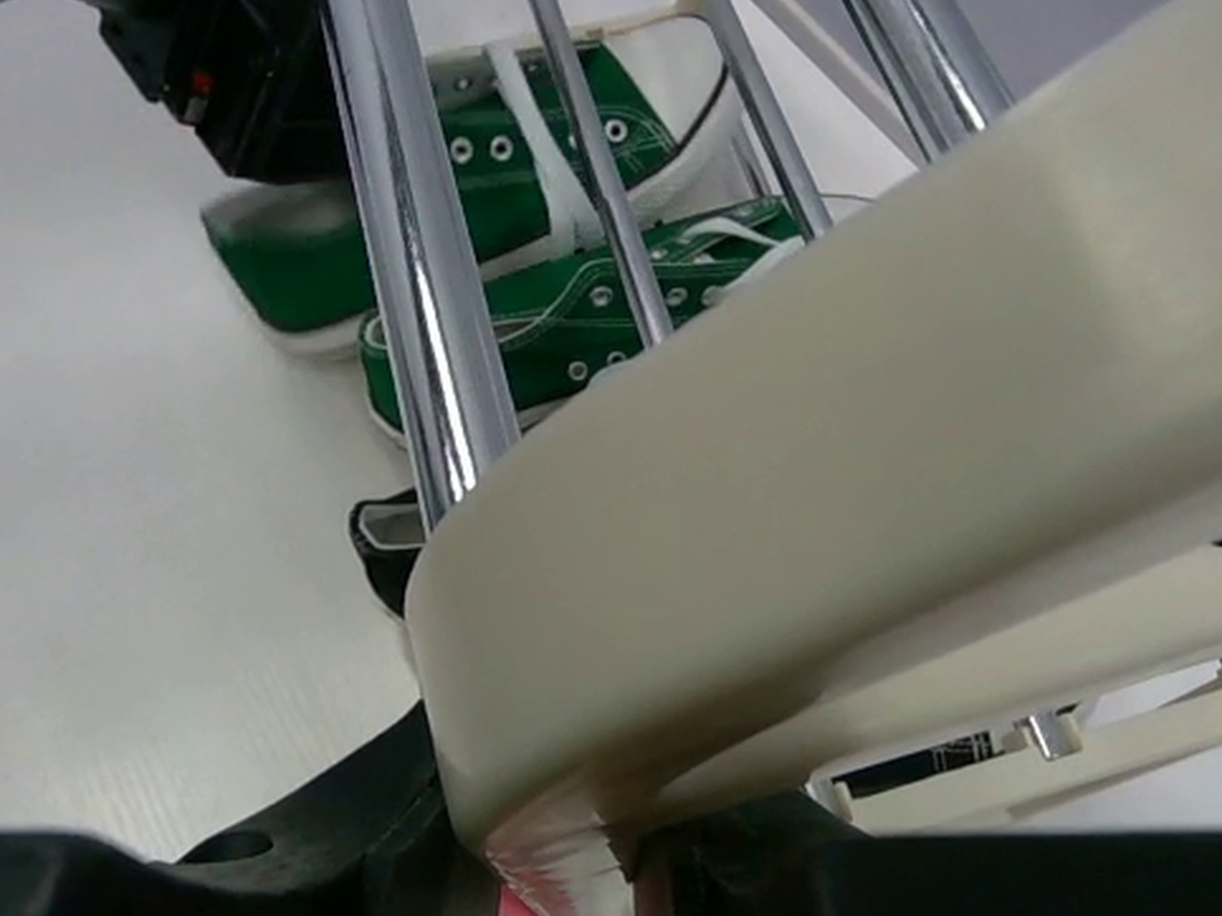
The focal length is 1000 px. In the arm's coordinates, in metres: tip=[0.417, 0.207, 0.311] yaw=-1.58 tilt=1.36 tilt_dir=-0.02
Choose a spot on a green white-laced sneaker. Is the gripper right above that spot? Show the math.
Green white-laced sneaker: pixel (669, 110)
Where the gripper would land: (574, 904)
Gap right in the picture ≈ 0.042 m
Gap up in the picture ≈ 0.323 m
Picture right, in the arm's axes = (cos(yaw), sin(yaw)) = (cos(-1.58), sin(-1.58)) = (-0.009, -1.000)
Picture up, in the arm's axes = (-sin(yaw), cos(yaw)) = (1.000, -0.009)
Move = gap right × picture right + gap up × picture up = 0.042 × (-0.009, -1.000) + 0.323 × (1.000, -0.009) = (0.323, -0.045) m
Goal = tip + move = (0.417, 0.207) + (0.323, -0.045) = (0.740, 0.162) m
Length of the move = √(0.323² + (-0.045)²) = 0.326 m
Lined up (within 0.02 m)? 0.326 ≥ 0.02, so no
